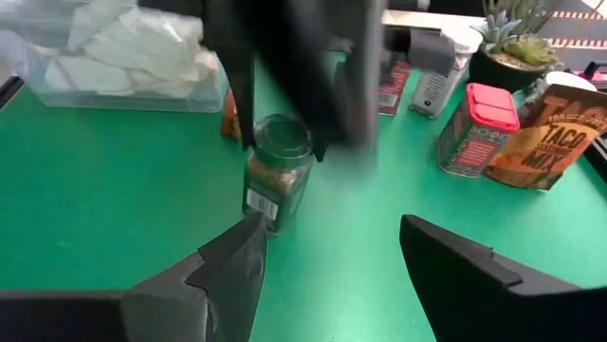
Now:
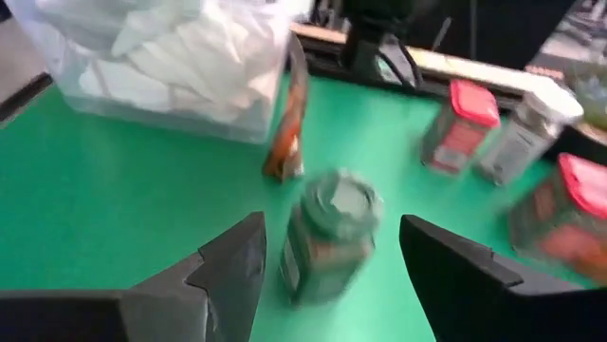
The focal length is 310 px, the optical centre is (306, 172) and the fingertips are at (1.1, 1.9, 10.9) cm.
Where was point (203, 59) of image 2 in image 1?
[149, 43]
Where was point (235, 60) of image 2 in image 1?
[177, 40]
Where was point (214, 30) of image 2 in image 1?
[152, 16]
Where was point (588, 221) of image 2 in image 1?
[486, 134]
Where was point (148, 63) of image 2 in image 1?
[102, 52]
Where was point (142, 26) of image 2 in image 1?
[89, 20]
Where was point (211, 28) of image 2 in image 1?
[149, 15]
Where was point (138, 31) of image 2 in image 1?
[87, 25]
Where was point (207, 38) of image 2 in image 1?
[147, 24]
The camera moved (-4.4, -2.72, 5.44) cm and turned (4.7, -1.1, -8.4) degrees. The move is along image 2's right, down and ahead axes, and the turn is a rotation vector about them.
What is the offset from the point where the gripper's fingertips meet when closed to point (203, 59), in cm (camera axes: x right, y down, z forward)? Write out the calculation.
Match in image 1: (149, 43)
Lens distortion: small
Corrected for the turn = (149, 43) rotated by (-4.7, 1.1, 8.4) degrees = (179, 53)
Disparity in x = 179 - 203 = -24 px
Pixels from centre = 179 - 306 = -127 px
Depth = (focal length * move right - pixels from centre * move ahead) / disparity = (310 * (-4.4) - (-127) * 5.44) / (-24) = (-1364 - (-690.88)) / (-24) = -673.12 / (-24) = 28.0 cm
Right of the camera ≈ -9.4 cm
Down from the camera ≈ -10.3 cm
Offset = (right, down, depth) - fingertips = (-9.4, -10.3, 28.0) - (1.1, 1.9, 10.9) = (-10.5, -12.2, 17.1) cm
Would closing now pinch that exact spot? no
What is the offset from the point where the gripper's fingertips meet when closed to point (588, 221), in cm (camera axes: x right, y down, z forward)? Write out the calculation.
Match in image 1: (486, 134)
Lens distortion: small
Corrected for the turn = (486, 134) rotated by (-4.7, 1.1, 8.4) degrees = (495, 187)
Disparity in x = 495 - 588 = -93 px
Pixels from centre = 495 - 306 = 189 px
Depth = (focal length * move right - pixels from centre * move ahead) / disparity = (310 * (-4.4) - 189 * 5.44) / (-93) = (-1364 - 1028.16) / (-93) = -2392.16 / (-93) = 25.7 cm
Right of the camera ≈ 23.7 cm
Down from the camera ≈ 4.1 cm
Offset = (right, down, depth) - fingertips = (23.7, 4.1, 25.7) - (1.1, 1.9, 10.9) = (22.6, 2.2, 14.8) cm
Would closing now pinch that exact spot? no
